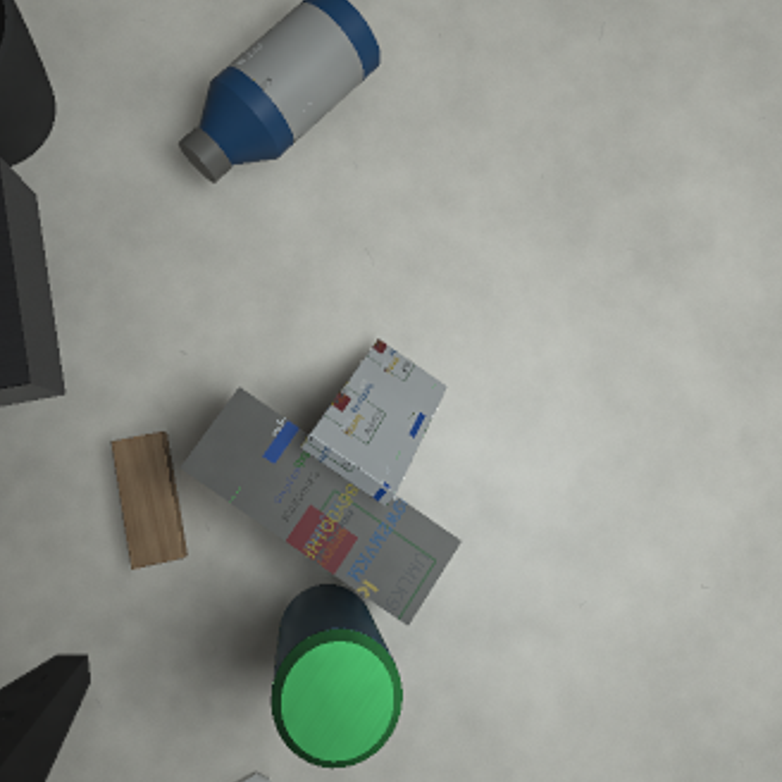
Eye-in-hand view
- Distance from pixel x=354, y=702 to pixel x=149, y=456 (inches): 7.3
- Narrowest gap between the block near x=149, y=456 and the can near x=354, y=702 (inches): 2.5
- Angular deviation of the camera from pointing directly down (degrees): 9
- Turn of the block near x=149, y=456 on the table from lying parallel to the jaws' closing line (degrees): 78
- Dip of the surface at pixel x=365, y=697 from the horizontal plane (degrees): 0
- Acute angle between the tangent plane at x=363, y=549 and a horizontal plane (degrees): 0
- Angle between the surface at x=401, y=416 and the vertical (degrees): 42
